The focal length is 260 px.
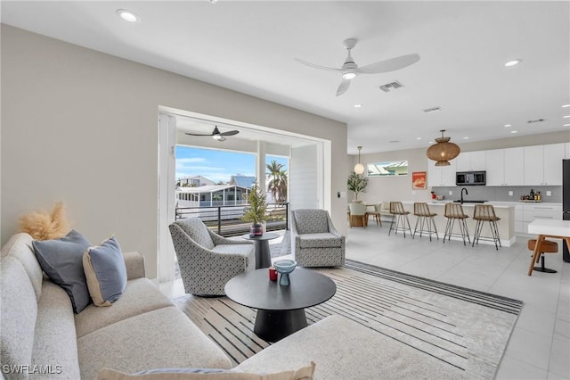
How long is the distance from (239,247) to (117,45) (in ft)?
8.49

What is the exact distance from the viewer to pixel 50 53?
2549mm

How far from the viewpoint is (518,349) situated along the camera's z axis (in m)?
2.11

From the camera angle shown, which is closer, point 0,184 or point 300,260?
point 0,184

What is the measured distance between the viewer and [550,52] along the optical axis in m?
2.78

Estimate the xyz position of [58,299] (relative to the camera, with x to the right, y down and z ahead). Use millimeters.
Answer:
(-1334, 642, 1547)

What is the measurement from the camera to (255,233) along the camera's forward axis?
395 centimetres

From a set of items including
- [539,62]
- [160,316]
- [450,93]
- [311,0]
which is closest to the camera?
[160,316]

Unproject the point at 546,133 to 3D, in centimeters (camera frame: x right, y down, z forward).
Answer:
(678, -147, 682)

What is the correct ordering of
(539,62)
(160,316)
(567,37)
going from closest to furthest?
(160,316), (567,37), (539,62)

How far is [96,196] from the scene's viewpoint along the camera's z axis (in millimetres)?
2807

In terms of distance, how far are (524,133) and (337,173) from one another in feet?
17.5

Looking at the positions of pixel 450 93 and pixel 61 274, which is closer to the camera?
pixel 61 274

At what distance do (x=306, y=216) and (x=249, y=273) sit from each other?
7.21 ft

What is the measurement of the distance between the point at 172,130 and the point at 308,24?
7.34 feet

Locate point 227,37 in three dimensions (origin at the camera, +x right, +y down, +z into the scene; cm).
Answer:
(-55, -146, 253)

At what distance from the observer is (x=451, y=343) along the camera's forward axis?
2.17 m

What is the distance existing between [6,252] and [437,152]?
660 cm

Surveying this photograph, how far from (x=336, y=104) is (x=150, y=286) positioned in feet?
12.8

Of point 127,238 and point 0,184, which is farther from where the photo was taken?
point 127,238

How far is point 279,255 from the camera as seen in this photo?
4945 millimetres

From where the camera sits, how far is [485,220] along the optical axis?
5.48 meters

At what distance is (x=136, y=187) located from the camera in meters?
3.07
